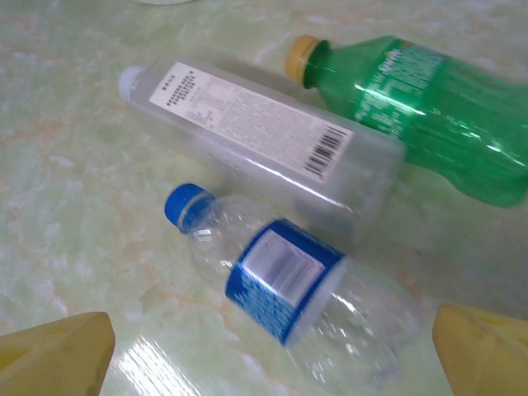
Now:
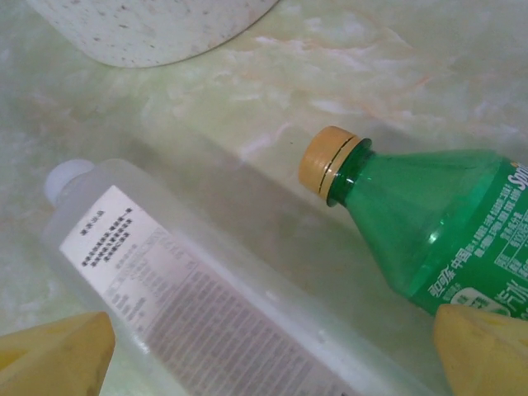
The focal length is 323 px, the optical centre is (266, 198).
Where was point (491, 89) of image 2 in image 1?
out of view
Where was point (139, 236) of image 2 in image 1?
[201, 83]
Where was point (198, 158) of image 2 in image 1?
[224, 62]
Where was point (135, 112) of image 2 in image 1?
[173, 36]
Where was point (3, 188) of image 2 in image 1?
[75, 98]
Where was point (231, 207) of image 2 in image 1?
hidden
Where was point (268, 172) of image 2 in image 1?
[276, 66]
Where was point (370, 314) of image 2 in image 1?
hidden
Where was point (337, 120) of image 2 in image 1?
[323, 28]
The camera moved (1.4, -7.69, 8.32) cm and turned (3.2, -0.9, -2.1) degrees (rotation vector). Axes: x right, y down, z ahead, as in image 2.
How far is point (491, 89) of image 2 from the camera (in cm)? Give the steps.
Match in image 1: out of view, so can't triangulate
Estimated depth ≈ 16.6 cm
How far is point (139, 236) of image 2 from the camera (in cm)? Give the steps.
Match in image 1: (201, 83)
Lens distortion: small
Corrected for the turn = (201, 83) rotated by (-3.2, 0.9, 2.1) degrees = (211, 101)
Shift in y = 101 - 236 = -135 px
Pixels from centre = 101 - 198 = -97 px
Depth = (focal length × move down - pixels from centre × move ahead) / shift = (323 × (-7.69) - (-97) × 8.32) / (-135) = (-2483.87 - (-807.04)) / (-135) = -1676.83 / (-135) = 12.4 cm
